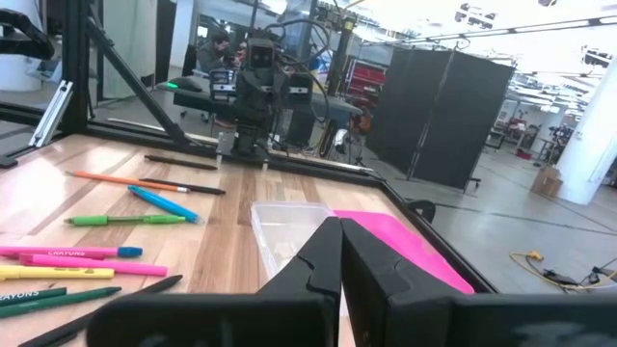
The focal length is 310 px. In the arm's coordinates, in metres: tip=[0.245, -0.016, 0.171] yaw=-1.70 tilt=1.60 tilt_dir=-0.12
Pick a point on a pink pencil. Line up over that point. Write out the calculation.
Pink pencil: pixel (31, 259)
Where the gripper would land: below the image
Offset right in the image ≈ -0.239 m
Offset up in the image ≈ 0.164 m
Image right, in the arm's axes = (cos(yaw), sin(yaw)) = (cos(-1.70), sin(-1.70)) = (-0.129, -0.992)
Image up, in the arm's axes = (-sin(yaw), cos(yaw)) = (0.992, -0.129)
Move = offset right × image right + offset up × image up = -0.239 × (-0.129, -0.992) + 0.164 × (0.992, -0.129) = (0.194, 0.216) m
Goal = tip + move = (0.245, -0.016) + (0.194, 0.216) = (0.439, 0.200) m
Length of the move = √(0.194² + 0.216²) = 0.290 m
Lined up already (within 0.02 m)? 0.290 ≥ 0.02, so no
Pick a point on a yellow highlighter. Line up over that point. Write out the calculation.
Yellow highlighter: pixel (99, 273)
Where the gripper would land: below the image
Offset right in the image ≈ -0.175 m
Offset up in the image ≈ 0.167 m
Image right, in the arm's axes = (cos(yaw), sin(yaw)) = (cos(-1.70), sin(-1.70)) = (-0.129, -0.992)
Image up, in the arm's axes = (-sin(yaw), cos(yaw)) = (0.992, -0.129)
Move = offset right × image right + offset up × image up = -0.175 × (-0.129, -0.992) + 0.167 × (0.992, -0.129) = (0.188, 0.152) m
Goal = tip + move = (0.245, -0.016) + (0.188, 0.152) = (0.433, 0.136) m
Length of the move = √(0.188² + 0.152²) = 0.242 m
Lined up already (within 0.02 m)? 0.242 ≥ 0.02, so no
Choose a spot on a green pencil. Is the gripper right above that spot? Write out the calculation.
Green pencil: pixel (75, 297)
Where the gripper would land: below the image
Offset right in the image ≈ -0.175 m
Offset up in the image ≈ 0.133 m
Image right, in the arm's axes = (cos(yaw), sin(yaw)) = (cos(-1.70), sin(-1.70)) = (-0.129, -0.992)
Image up, in the arm's axes = (-sin(yaw), cos(yaw)) = (0.992, -0.129)
Move = offset right × image right + offset up × image up = -0.175 × (-0.129, -0.992) + 0.133 × (0.992, -0.129) = (0.155, 0.156) m
Goal = tip + move = (0.245, -0.016) + (0.155, 0.156) = (0.400, 0.140) m
Length of the move = √(0.155² + 0.156²) = 0.220 m
Lined up (within 0.02 m)? 0.220 ≥ 0.02, so no
